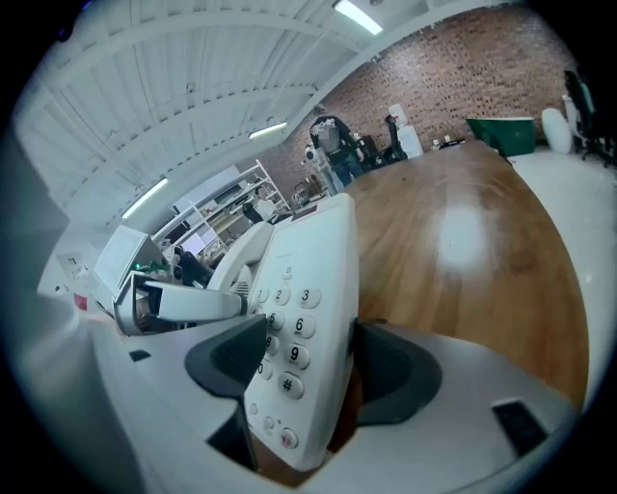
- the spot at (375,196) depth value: 0.384 metres
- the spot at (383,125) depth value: 2.390 metres
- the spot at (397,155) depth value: 1.909 metres
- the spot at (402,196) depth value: 0.296 metres
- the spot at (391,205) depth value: 0.289 metres
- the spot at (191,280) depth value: 1.651 metres
